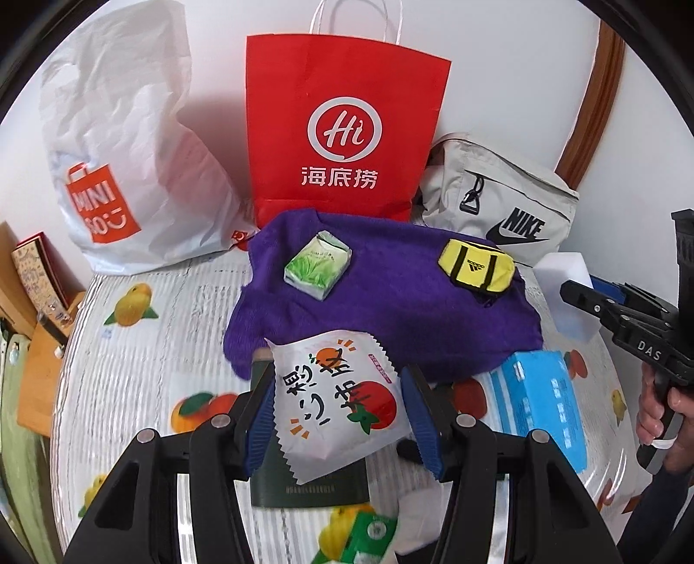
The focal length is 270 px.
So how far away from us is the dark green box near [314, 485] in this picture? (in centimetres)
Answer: 13.9 centimetres
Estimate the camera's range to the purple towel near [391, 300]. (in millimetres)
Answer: 315 millimetres
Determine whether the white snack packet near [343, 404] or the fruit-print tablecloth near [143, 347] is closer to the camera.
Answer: the white snack packet
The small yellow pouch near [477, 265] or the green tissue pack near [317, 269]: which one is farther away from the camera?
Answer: the small yellow pouch
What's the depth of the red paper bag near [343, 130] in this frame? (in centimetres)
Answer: 25.9 centimetres
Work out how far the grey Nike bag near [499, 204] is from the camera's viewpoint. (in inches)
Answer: 13.6 inches
